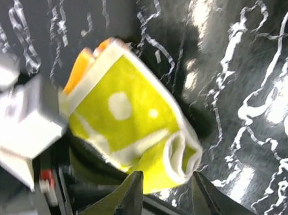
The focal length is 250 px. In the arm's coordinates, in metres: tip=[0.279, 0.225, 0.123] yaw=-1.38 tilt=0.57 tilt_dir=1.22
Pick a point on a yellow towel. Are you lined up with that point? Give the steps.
Yellow towel: pixel (128, 124)
Where the gripper would land: (227, 103)
Offset right in the picture ≈ -0.108 m
Offset up in the picture ≈ -0.045 m
Picture right, in the arm's axes = (cos(yaw), sin(yaw)) = (cos(-1.38), sin(-1.38)) = (0.190, -0.982)
Picture up, in the arm's axes = (-sin(yaw), cos(yaw)) = (0.982, 0.190)
Move = offset right × picture right + offset up × picture up = -0.108 × (0.190, -0.982) + (-0.045) × (0.982, 0.190) = (-0.065, 0.098) m
Target = tip + move = (0.279, 0.225) + (-0.065, 0.098) = (0.214, 0.323) m
Distance to move = √((-0.065)² + 0.098²) = 0.118 m
Lined up (within 0.02 m)? 0.118 ≥ 0.02, so no
